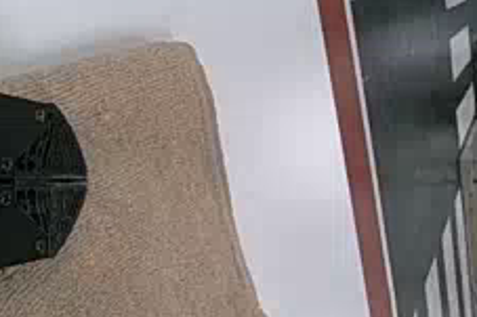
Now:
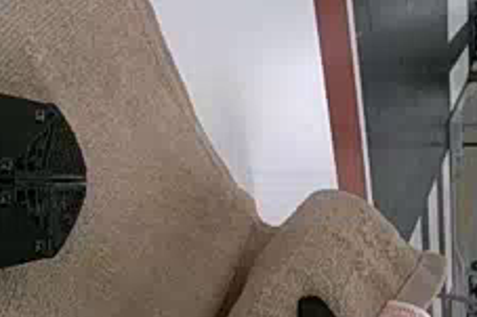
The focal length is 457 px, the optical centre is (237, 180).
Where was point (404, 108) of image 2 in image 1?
[413, 147]
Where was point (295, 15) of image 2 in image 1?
[313, 93]
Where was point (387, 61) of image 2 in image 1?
[394, 103]
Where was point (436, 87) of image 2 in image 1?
[443, 125]
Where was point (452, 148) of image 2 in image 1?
[464, 185]
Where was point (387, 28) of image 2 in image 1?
[392, 70]
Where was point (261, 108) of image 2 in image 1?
[284, 187]
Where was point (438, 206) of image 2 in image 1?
[453, 247]
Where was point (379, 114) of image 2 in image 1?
[388, 155]
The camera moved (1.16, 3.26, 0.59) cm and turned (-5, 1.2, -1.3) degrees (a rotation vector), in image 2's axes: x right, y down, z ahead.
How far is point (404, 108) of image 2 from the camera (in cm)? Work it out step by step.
In image 1: (413, 147)
Lens distortion: small
With the camera's turn undone = (413, 147) rotated by (5, -1.2, 1.3) degrees = (405, 111)
Shift in y = 111 - 108 = 3 px, too small to triangulate
Estimated depth ≈ 426.1 cm
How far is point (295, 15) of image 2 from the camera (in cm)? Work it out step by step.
In image 1: (313, 93)
Lens distortion: small
With the camera's turn undone = (313, 93) rotated by (5, -1.2, 1.3) degrees = (307, 53)
Shift in y = 53 - 15 = 38 px
Pixels from centre = 53 - 180 = -127 px
Depth = (focal length × move down - pixels from centre × move ahead) / shift = (457 × 3.26 - (-127) × 0.59) / 38 = (1489.82 - (-74.93)) / 38 = 1564.75 / 38 = 41.2 cm
